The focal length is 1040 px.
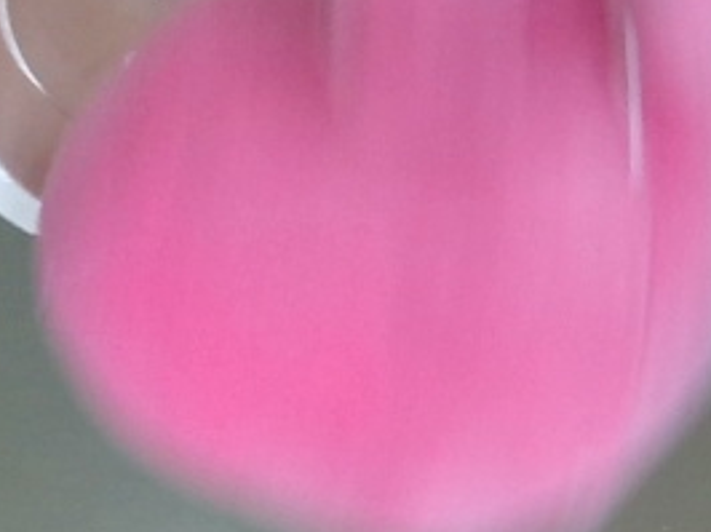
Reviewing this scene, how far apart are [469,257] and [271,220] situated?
0.136 feet

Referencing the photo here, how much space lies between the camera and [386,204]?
0.214 m

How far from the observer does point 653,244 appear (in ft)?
0.693

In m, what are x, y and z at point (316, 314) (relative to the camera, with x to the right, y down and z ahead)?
(-0.007, 0.010, 0.216)

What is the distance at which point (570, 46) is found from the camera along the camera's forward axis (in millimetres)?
214

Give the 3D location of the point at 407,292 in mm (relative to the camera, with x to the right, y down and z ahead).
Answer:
(11, 6, 213)

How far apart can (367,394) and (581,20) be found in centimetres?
9.0

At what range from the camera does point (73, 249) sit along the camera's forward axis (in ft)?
0.761

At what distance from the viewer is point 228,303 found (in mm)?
219

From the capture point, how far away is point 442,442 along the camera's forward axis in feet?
0.701

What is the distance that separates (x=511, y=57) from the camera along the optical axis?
21.2 centimetres

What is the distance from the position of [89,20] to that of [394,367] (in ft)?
0.847

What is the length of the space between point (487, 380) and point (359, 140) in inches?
2.21

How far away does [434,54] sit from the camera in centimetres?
21.3

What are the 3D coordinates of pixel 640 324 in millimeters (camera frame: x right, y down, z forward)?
(60, 12, 212)

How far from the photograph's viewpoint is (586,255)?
8.30 inches

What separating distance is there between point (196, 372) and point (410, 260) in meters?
0.051

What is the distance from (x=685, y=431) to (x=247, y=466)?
1.499 ft
